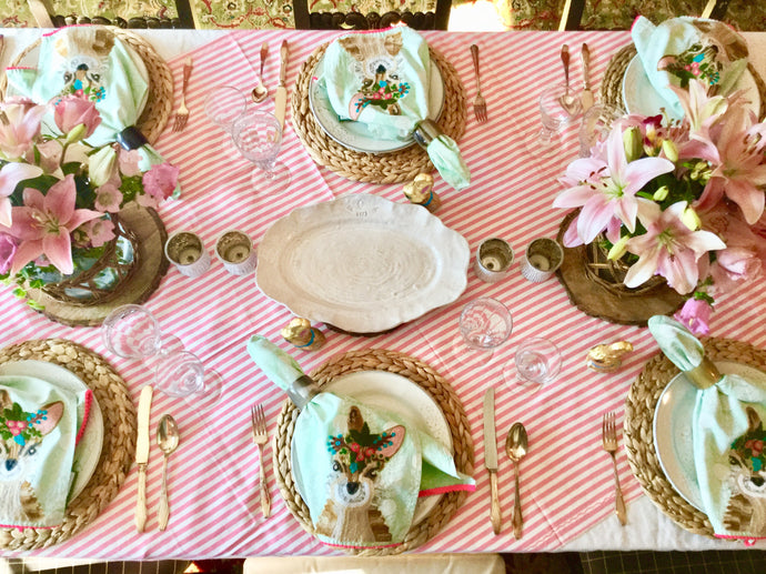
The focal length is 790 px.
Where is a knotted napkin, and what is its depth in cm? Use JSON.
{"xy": [356, 460], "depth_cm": 124.5}
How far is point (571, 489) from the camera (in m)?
1.308
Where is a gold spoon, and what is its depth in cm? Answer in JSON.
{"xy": [167, 447], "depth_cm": 131.9}
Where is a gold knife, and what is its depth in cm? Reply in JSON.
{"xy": [142, 454], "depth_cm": 131.1}
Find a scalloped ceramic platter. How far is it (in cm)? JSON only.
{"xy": [362, 263], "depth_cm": 142.9}
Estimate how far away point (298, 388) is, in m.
1.293
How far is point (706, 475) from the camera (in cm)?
124.1
